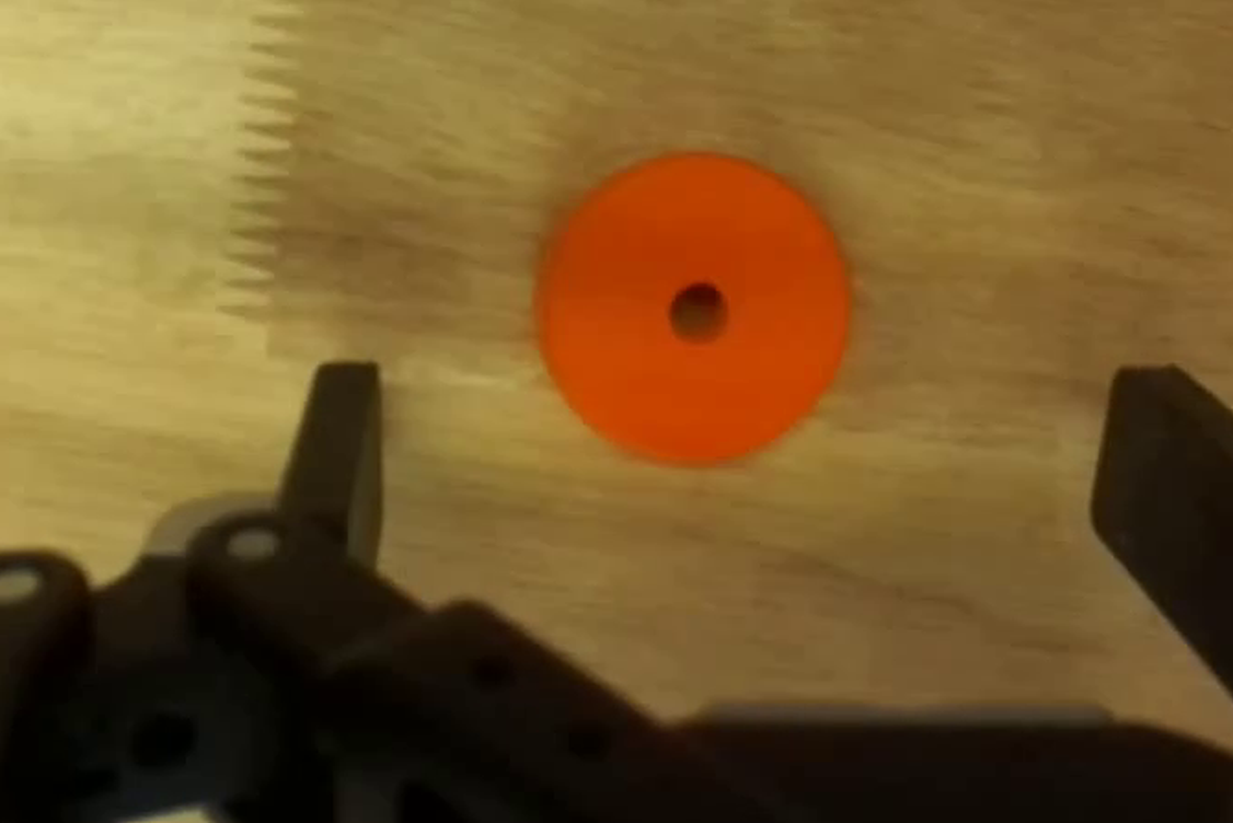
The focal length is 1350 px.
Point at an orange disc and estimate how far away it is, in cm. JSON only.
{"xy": [696, 271], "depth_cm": 15.7}
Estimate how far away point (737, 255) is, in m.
0.157
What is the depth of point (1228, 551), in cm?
13.2
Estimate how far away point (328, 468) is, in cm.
12.9
